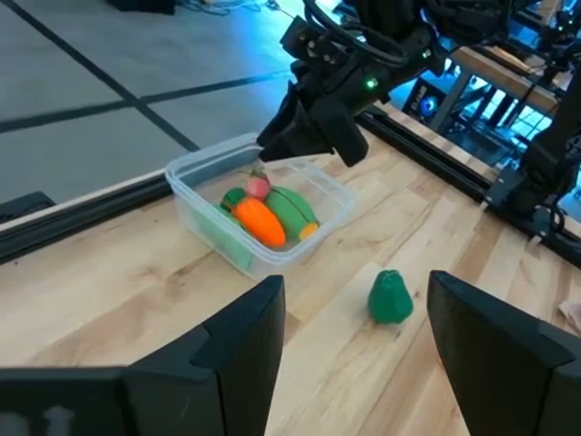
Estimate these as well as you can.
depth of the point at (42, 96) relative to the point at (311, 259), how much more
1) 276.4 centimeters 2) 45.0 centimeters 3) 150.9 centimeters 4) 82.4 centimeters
3
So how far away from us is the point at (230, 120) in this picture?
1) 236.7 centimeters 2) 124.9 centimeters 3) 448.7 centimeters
1
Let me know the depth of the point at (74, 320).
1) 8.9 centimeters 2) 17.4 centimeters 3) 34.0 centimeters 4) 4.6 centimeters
3
